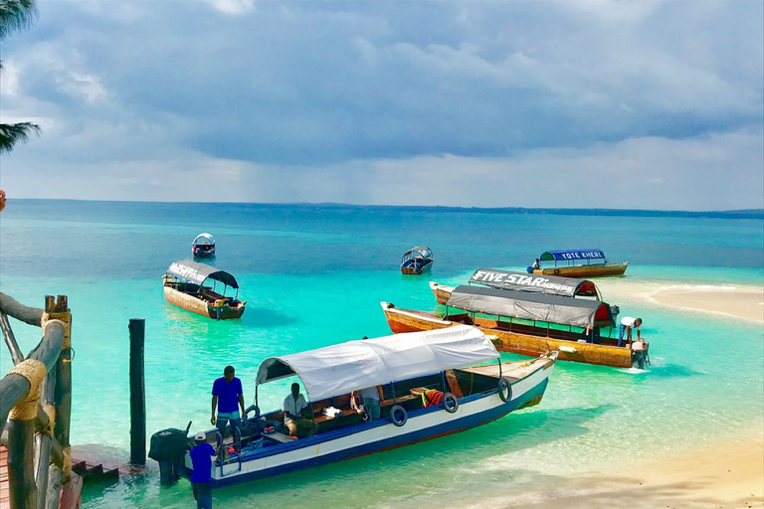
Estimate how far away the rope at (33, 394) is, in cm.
368.2
